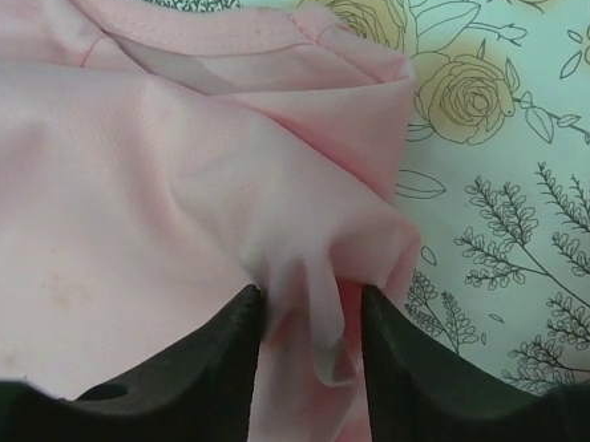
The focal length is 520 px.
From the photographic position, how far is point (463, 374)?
82 millimetres

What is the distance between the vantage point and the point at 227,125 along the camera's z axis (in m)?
0.150

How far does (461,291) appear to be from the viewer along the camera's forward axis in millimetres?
166

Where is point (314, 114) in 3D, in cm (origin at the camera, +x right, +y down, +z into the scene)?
(0.6, -3.0, 14.9)

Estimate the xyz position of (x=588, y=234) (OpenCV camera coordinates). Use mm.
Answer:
(89, 4, 155)

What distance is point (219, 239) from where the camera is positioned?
0.156 meters

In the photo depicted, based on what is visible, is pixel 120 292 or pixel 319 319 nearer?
pixel 319 319

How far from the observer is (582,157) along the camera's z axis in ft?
0.500

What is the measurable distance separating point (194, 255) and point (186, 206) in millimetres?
16

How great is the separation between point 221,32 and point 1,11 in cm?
7.7

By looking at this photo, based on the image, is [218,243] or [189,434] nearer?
[189,434]

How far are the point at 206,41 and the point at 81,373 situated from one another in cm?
12.0

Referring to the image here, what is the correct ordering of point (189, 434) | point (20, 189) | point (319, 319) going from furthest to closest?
1. point (20, 189)
2. point (319, 319)
3. point (189, 434)

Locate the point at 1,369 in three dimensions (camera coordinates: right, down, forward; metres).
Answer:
(-0.105, 0.053, 0.188)

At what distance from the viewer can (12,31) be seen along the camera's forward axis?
0.179 metres

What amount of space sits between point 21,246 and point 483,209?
15.0 cm

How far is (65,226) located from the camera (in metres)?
0.168

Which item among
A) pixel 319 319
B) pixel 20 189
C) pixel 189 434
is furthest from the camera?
pixel 20 189

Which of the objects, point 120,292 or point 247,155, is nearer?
point 247,155

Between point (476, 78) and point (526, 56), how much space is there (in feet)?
0.051

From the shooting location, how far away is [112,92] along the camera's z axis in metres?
0.156

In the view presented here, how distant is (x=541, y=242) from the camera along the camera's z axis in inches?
6.22

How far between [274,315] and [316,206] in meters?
0.034
